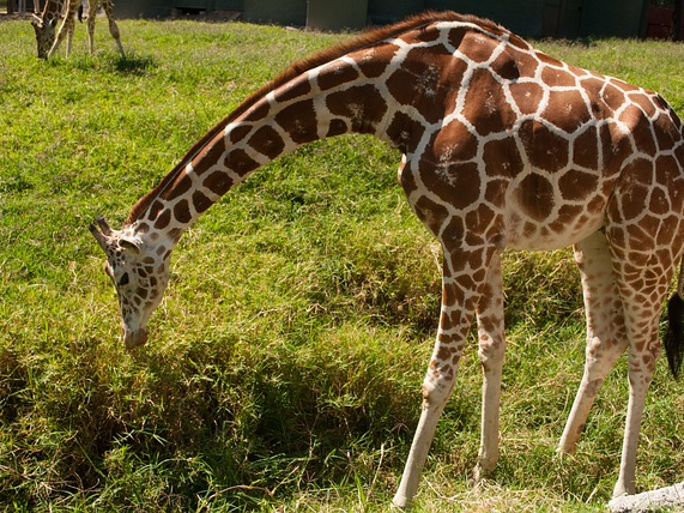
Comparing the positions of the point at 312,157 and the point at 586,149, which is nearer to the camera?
the point at 586,149

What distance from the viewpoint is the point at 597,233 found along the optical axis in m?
4.70

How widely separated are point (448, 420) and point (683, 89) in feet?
26.0

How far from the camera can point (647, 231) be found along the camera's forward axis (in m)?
4.31

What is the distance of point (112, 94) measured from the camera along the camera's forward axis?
10225 millimetres

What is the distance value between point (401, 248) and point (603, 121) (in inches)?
102

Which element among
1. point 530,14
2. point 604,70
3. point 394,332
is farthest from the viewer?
point 530,14

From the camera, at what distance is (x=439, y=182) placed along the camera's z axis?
159 inches

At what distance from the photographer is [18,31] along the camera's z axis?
15267 millimetres

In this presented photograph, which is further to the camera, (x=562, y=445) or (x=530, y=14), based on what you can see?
(x=530, y=14)

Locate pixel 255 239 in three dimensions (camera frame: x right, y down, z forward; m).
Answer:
(-0.74, -0.15, 6.82)

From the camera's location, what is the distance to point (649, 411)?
5430mm

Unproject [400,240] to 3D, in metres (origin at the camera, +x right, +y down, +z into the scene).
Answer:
(0.49, -0.13, 6.69)

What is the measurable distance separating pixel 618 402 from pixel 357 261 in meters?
2.26

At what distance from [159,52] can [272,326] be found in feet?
28.5

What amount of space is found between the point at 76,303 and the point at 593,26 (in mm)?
18812

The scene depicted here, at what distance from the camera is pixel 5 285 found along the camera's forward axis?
5.82 meters

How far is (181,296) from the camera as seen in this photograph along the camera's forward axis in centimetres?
580

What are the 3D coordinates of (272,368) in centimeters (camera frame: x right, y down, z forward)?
(-46, 73, 525)

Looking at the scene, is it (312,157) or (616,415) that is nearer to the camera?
(616,415)

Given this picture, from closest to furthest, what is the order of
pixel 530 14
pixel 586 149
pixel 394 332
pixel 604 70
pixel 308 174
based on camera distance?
pixel 586 149
pixel 394 332
pixel 308 174
pixel 604 70
pixel 530 14

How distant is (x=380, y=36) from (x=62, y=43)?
11.0 meters

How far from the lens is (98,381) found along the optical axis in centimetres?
494
